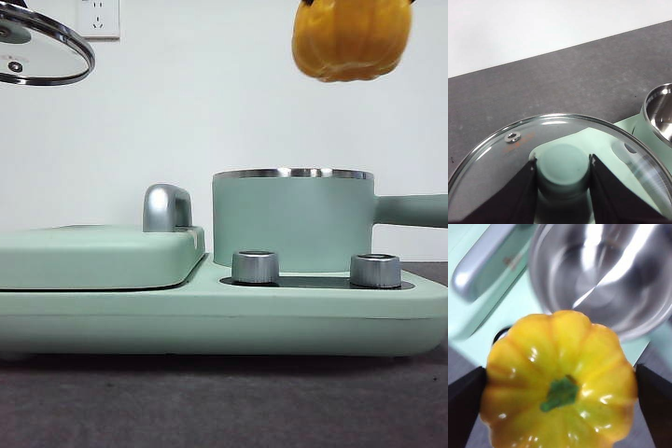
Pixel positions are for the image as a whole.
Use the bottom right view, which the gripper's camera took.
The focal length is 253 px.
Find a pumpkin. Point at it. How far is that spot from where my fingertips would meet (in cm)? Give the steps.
Where the fingertips would meet: at (561, 374), depth ≈ 12.3 cm
Pumpkin: at (559, 371), depth ≈ 10.3 cm
Ahead = object depth - fingertip depth = 10.3 - 12.3 = -2.0 cm
Right of the fingertips ≈ -0.1 cm
Down from the fingertips ≈ -0.6 cm
Total distance = √(ahead² + right² + down²) = √((-2.0)² + (-0.1)² + (-0.6)²) = 2.1 cm
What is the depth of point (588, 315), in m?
0.322
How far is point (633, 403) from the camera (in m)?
0.106
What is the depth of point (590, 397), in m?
0.101
